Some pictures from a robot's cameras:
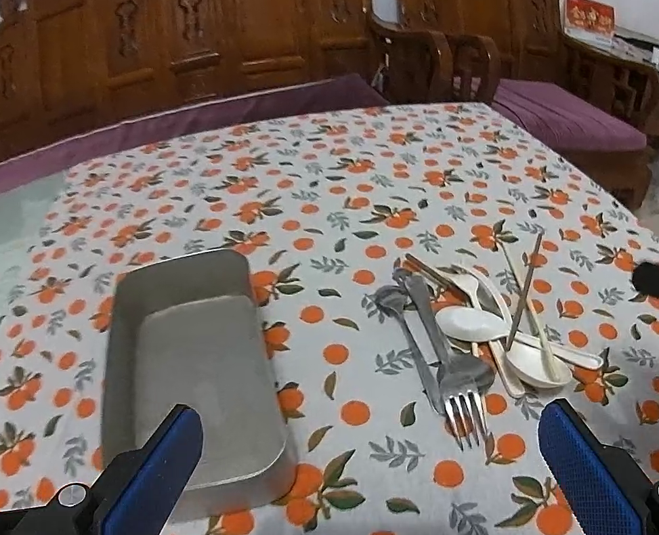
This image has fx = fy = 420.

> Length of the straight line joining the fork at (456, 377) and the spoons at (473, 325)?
5.2 centimeters
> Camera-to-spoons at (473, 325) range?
32.7 centimeters
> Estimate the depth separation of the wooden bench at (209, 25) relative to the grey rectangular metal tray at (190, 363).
81.8 centimeters
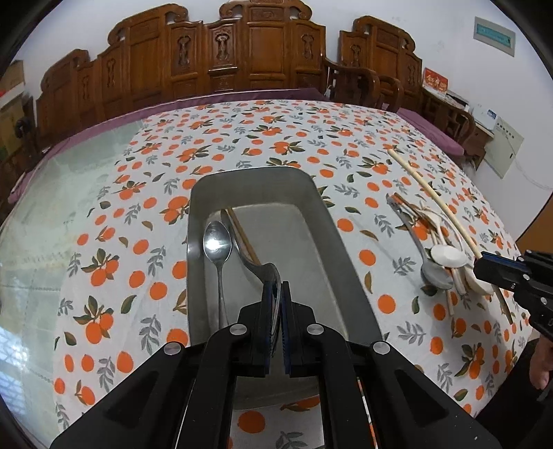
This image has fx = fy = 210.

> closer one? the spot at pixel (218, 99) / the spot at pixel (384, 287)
the spot at pixel (384, 287)
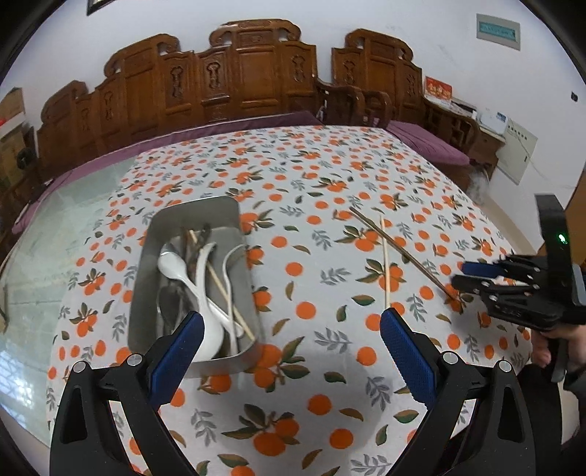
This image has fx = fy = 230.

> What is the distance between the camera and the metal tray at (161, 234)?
27.2 centimeters
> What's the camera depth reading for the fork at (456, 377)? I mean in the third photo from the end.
29.6 centimeters
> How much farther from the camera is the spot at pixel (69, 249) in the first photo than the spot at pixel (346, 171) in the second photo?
15.4 centimeters
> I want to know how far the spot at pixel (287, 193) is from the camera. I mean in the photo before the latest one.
24.5 centimeters
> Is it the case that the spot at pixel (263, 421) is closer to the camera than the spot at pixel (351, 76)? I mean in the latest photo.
yes
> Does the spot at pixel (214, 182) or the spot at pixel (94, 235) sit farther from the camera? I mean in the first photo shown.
the spot at pixel (214, 182)
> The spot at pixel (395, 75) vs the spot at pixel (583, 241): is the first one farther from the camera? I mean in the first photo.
yes
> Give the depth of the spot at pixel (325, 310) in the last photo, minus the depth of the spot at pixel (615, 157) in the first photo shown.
-74.7 centimeters
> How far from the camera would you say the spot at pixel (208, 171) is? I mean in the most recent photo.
43.9 centimeters
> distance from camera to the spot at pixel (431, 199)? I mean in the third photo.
39.3 centimeters
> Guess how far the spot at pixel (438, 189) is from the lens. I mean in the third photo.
42.6 centimeters
